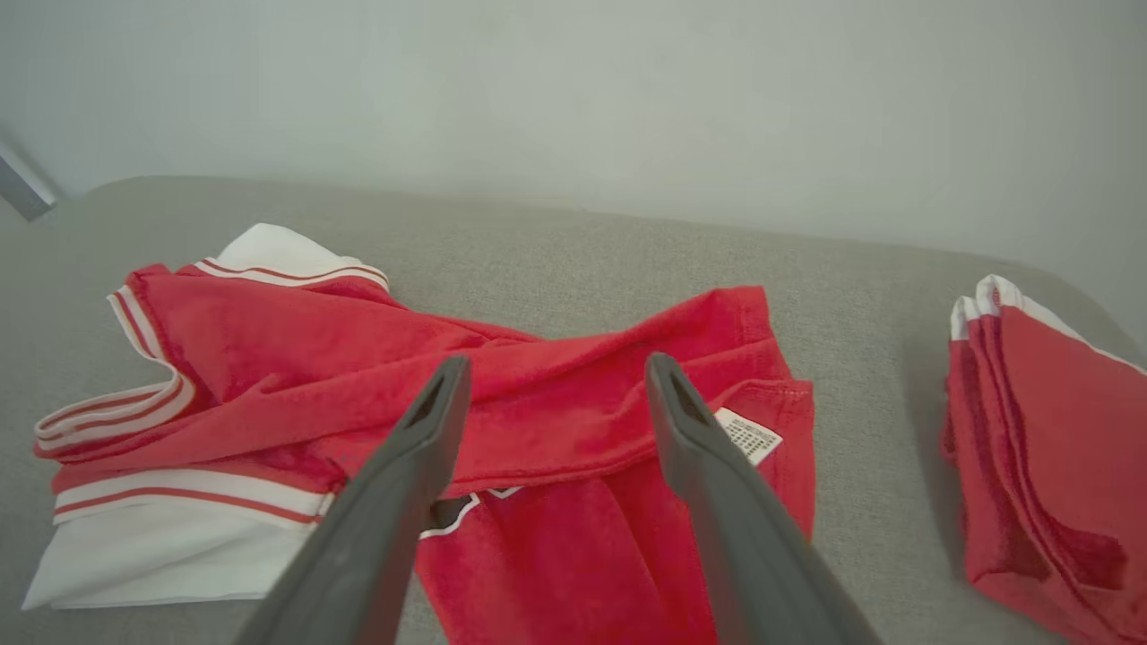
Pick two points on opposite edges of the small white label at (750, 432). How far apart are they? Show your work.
Actual size ≈ 2.6 cm
Opposite edges: (728, 409), (769, 453)
Apparent size = √((769 − 728)² + (453 − 409)²) = 60 px
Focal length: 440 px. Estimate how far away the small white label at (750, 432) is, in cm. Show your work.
Depth = focal length × actual size ÷ apparent size = 440 × 2.6 ÷ 60 = 19.1 cm
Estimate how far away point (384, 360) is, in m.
0.229
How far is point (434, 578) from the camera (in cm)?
17.9
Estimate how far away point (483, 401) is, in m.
0.209
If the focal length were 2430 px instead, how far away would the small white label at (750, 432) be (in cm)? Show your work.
Depth = focal length × actual size ÷ apparent size = 2430 × 2.6 ÷ 60 = 105.3 cm
